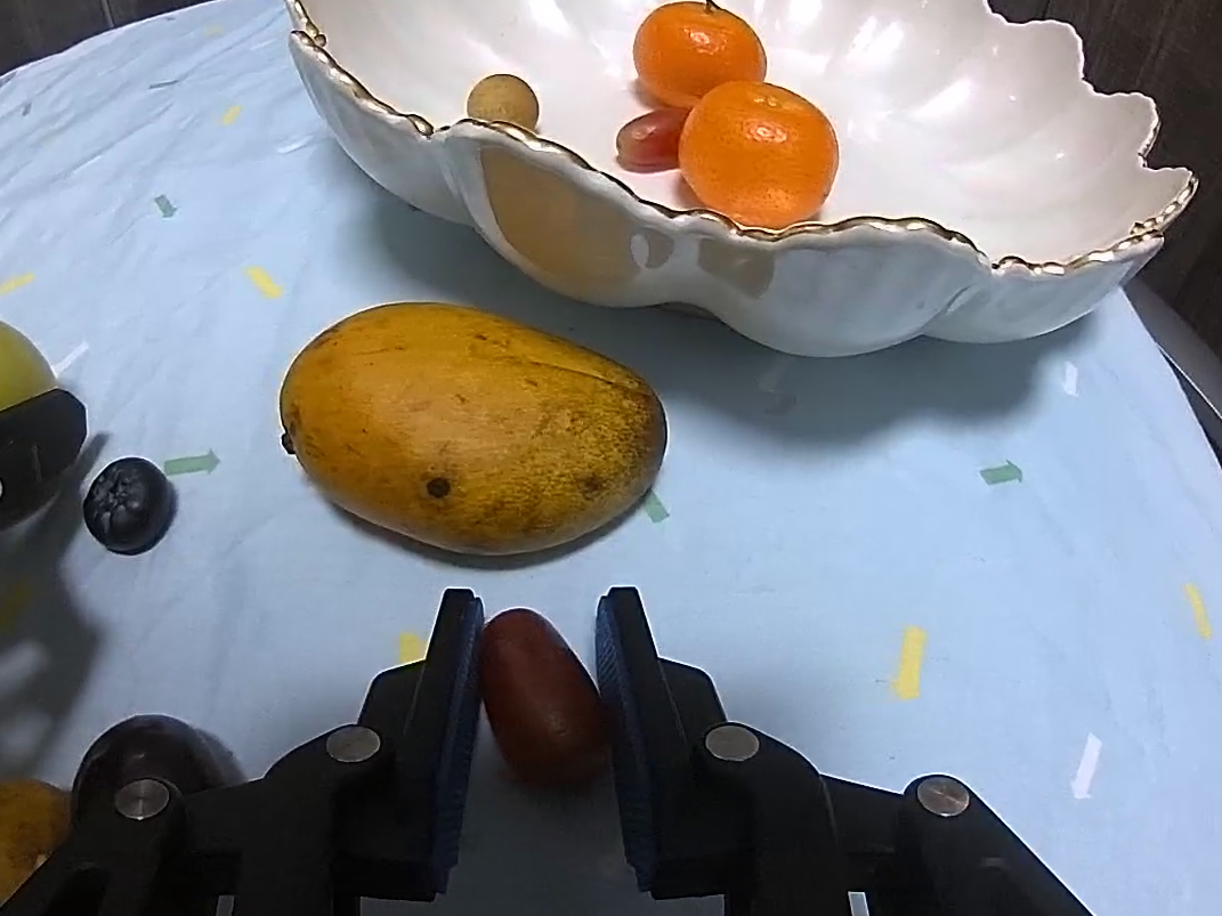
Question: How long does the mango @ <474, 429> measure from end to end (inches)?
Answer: 2.9in end to end.

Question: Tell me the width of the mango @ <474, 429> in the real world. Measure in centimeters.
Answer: The mango @ <474, 429>: about 4.5cm.

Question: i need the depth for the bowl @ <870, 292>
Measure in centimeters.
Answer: Depth: 10.4cm.

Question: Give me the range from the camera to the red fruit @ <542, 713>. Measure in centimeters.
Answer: 10.5cm or so.

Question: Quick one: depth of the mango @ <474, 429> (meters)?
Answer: That's 0.119m.

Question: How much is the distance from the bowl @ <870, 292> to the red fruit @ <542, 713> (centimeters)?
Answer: approx 8.6cm

